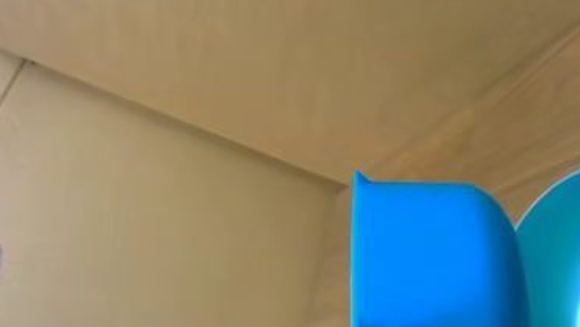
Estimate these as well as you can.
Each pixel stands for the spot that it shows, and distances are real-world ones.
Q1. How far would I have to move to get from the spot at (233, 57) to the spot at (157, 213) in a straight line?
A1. 33.6 cm.

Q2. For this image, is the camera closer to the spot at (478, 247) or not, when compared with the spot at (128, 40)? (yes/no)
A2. Yes.

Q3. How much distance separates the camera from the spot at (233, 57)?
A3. 72.5 cm.

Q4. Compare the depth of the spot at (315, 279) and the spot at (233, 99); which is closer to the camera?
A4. The spot at (233, 99).

